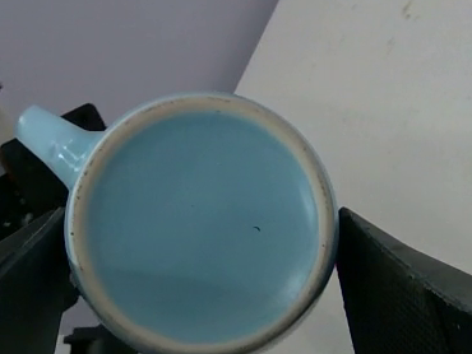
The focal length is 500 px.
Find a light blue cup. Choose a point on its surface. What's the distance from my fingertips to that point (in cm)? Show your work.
Where the fingertips would meet: at (201, 209), depth ≈ 14.9 cm
Light blue cup: at (203, 217), depth ≈ 11.6 cm
Forward = object depth - fingertip depth = 11.6 - 14.9 = -3.3 cm
Right of the fingertips ≈ 0.1 cm
Down from the fingertips ≈ -0.2 cm
Distance = √(forward² + right² + down²) = √((-3.3)² + 0.1² + (-0.2)²) = 3.3 cm
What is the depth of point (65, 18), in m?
0.744
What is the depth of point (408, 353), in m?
0.090
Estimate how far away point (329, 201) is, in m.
0.118
